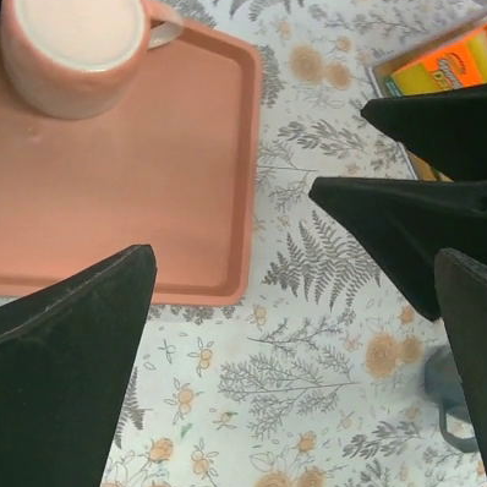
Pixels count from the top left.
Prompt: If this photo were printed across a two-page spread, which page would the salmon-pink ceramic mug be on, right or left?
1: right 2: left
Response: 2

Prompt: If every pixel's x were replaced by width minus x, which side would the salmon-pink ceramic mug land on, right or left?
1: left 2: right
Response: 2

